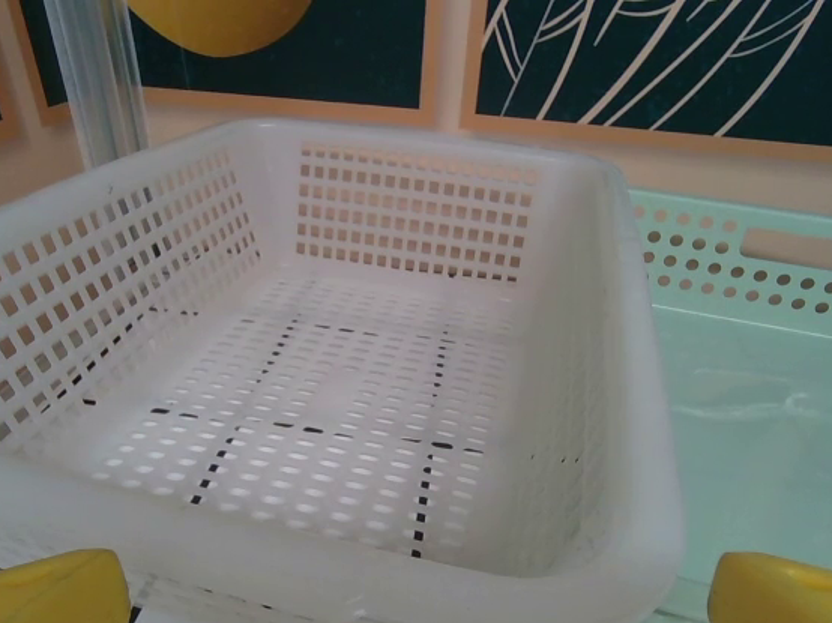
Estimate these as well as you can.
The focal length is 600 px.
<question>How far forward must the end effector still travel before its fingertips draw even with the pale mint basket at pixel (x=778, y=361)?</question>
<answer>272mm.</answer>
<question>Distance from the jaw tips to the white basket at pixel (x=254, y=344) along the approach axis?</question>
<answer>261mm.</answer>
<question>Tell me which way, left or right, the TCP should go for the pale mint basket at pixel (x=778, y=361).</question>
<answer>Right.</answer>
<question>My fingers vs the white basket at pixel (x=254, y=344): how far apart, left to right?</question>
<answer>98mm left.</answer>
